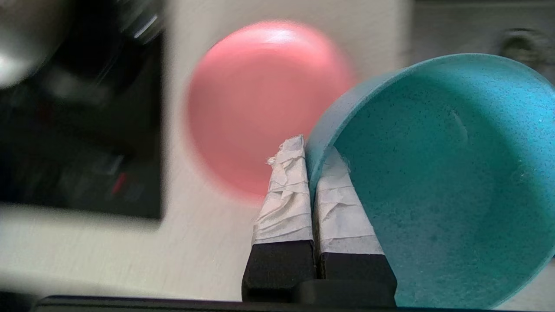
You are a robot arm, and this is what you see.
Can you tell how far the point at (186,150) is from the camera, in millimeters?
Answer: approximately 377mm
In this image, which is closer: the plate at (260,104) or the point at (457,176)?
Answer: the point at (457,176)
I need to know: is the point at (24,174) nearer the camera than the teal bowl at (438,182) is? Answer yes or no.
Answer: no
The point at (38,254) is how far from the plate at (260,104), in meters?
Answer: approximately 0.391m
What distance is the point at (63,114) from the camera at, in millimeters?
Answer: approximately 379mm
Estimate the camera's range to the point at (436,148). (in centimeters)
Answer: approximately 18.1cm
